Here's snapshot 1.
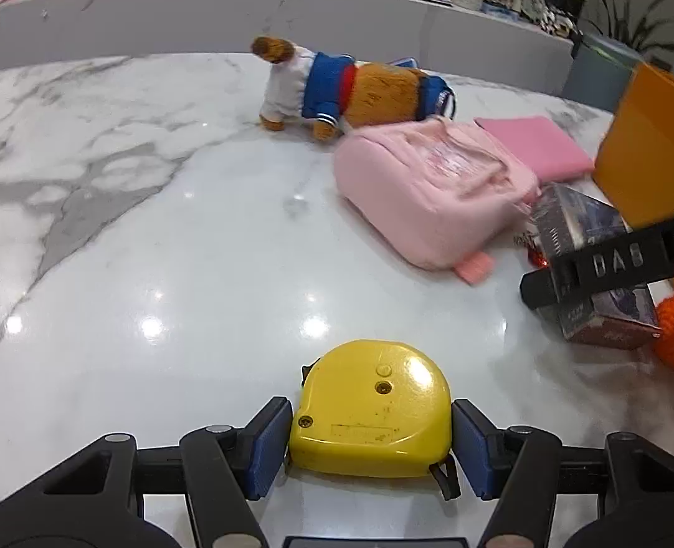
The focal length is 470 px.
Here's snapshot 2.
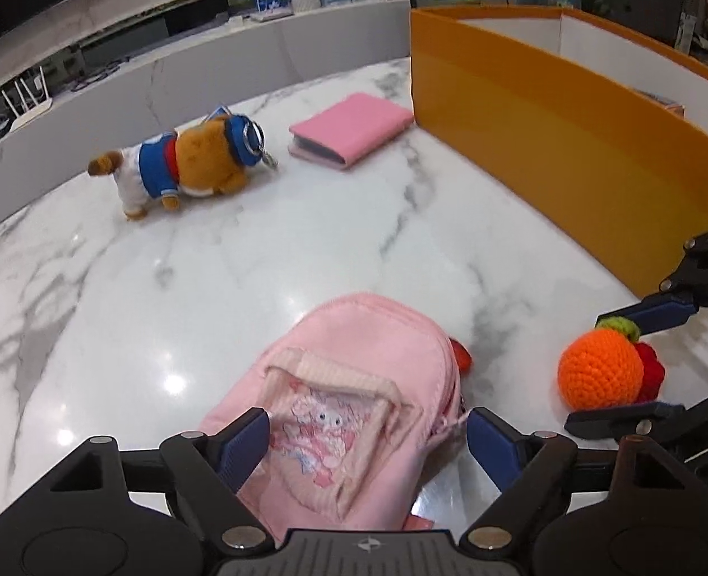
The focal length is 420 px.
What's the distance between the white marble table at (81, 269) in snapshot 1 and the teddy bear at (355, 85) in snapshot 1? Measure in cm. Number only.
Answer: 20.6
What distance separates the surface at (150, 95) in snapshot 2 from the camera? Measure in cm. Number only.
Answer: 132.8
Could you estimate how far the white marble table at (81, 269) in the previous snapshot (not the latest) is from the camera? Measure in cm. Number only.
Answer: 20.7
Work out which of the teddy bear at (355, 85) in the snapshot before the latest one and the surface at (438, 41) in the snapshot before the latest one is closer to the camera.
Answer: teddy bear at (355, 85) in the snapshot before the latest one
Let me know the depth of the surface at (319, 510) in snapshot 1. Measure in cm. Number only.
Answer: 14.5
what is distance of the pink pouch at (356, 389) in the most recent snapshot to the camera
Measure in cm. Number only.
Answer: 15.0
